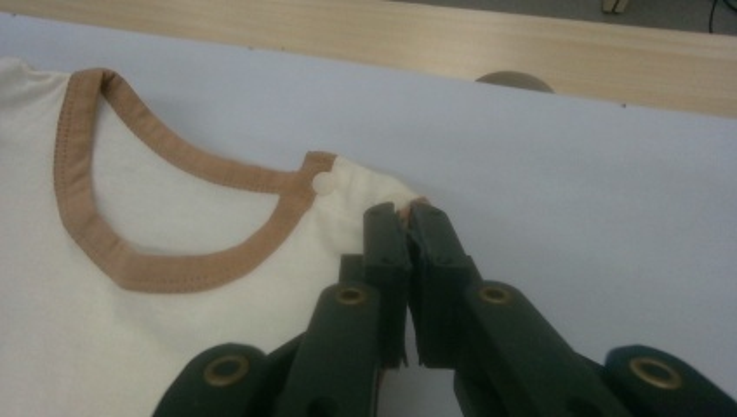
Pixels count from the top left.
i need the depth for the surface at (305,120)
[mm] Format: JSON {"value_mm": 189}
The bodysuit at (174,304): more than 80 mm from the lens or not? Format: JSON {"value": true}
Could you work out the distance between the surface at (652,343) and the bodysuit at (174,304)? [mm] Format: JSON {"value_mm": 153}
Is distance camera to the small white snap at (324,183) smaller than 80 mm? Format: JSON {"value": false}
Range to the surface at (353,84)? [mm] Format: JSON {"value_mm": 201}
Estimate the distance from the camera to the surface at (553,183). [mm] Format: JSON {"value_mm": 157}
